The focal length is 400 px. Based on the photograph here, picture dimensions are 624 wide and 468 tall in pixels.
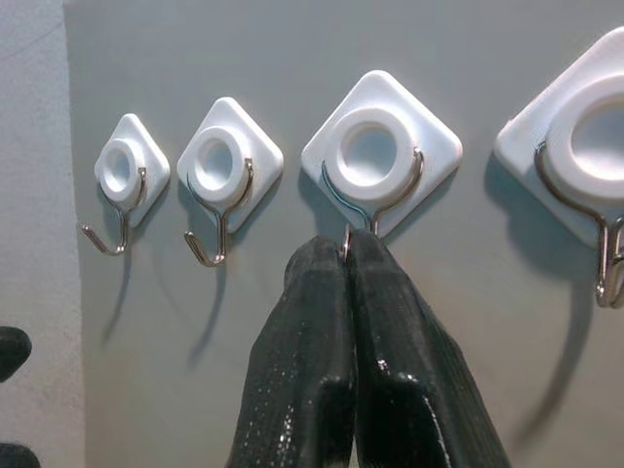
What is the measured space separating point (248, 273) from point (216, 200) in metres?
0.03

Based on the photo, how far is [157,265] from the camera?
0.630 ft

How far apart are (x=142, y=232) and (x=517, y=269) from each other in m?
0.17

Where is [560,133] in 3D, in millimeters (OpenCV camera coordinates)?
(56, -22, 89)

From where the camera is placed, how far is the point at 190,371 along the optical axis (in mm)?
185

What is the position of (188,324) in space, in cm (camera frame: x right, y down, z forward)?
(-5.7, 4.4, 18.2)

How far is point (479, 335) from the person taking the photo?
111 mm

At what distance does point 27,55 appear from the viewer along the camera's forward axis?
0.758ft

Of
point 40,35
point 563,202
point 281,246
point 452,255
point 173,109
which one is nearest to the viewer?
point 563,202

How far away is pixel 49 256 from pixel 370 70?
0.23 metres

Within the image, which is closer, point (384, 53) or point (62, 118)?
point (384, 53)

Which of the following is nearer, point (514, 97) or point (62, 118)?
point (514, 97)

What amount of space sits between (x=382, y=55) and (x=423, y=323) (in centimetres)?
8.8

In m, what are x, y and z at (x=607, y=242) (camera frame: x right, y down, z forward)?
(0.067, 0.003, 0.089)

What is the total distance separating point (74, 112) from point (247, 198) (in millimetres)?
152

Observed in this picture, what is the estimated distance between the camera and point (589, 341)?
0.319 feet

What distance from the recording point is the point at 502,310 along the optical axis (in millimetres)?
108

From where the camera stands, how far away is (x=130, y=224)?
203 millimetres

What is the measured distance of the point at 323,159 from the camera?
13.1 centimetres

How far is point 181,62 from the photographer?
169mm

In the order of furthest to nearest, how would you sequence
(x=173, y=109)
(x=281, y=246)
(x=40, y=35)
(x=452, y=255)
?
(x=40, y=35) → (x=173, y=109) → (x=281, y=246) → (x=452, y=255)

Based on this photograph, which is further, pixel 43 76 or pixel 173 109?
pixel 43 76

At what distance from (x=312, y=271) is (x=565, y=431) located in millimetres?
83
